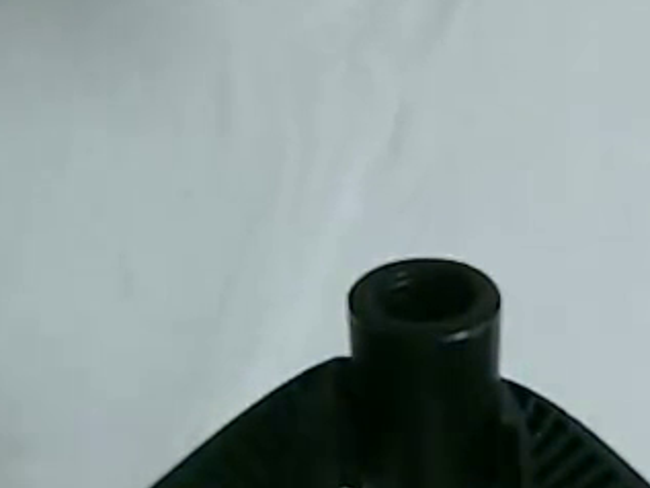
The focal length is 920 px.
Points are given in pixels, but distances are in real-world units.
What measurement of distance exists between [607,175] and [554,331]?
4.4 cm

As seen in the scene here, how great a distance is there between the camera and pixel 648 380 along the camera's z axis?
24.8 centimetres

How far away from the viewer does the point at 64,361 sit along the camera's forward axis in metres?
0.227

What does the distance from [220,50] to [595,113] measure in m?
0.096

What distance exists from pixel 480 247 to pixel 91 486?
0.367 ft

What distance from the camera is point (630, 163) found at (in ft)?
0.785

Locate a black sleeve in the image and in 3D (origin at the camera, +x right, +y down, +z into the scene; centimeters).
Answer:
(425, 372), at (1.2, 1.6, 11.1)

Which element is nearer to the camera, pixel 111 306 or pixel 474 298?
pixel 474 298

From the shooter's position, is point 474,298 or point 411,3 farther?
point 411,3

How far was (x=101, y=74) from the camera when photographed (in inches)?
8.65

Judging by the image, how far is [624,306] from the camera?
244 millimetres

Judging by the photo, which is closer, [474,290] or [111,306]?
[474,290]

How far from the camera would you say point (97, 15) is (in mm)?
218

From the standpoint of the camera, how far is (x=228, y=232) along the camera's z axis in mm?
228

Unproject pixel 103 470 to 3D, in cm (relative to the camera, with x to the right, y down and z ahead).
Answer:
(-5.3, 5.5, 23.1)

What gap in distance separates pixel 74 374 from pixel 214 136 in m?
0.065

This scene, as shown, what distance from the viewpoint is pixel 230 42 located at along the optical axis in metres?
0.222

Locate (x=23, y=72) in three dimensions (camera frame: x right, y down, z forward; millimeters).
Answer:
(-66, -38, 218)
